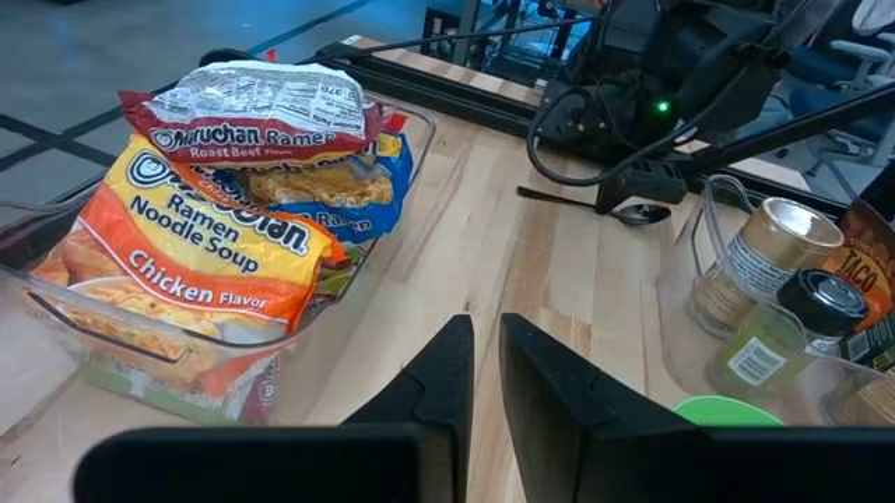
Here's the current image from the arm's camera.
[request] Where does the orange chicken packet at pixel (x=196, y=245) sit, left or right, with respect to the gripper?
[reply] Left
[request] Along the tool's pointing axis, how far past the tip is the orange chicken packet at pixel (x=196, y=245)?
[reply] About 0.118m
